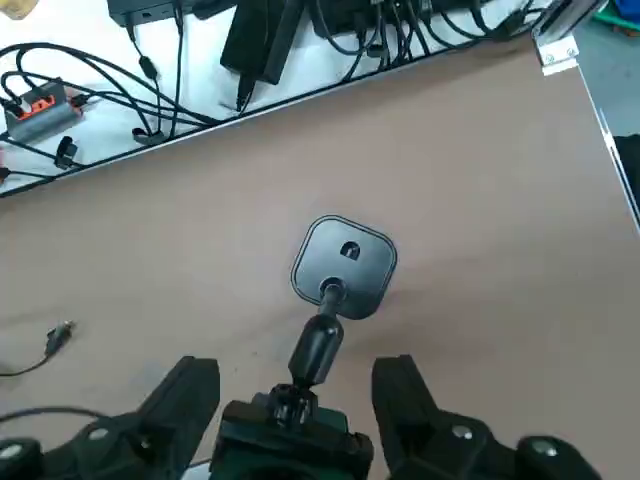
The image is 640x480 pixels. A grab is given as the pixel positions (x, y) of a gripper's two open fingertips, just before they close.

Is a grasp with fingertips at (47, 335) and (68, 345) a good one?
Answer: Yes

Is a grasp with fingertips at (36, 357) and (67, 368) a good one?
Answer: No

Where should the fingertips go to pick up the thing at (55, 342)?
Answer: [[43, 333], [75, 342]]

